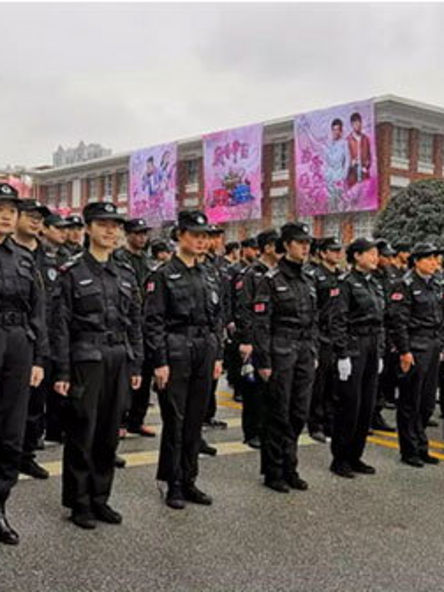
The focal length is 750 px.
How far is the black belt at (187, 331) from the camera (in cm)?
543.9
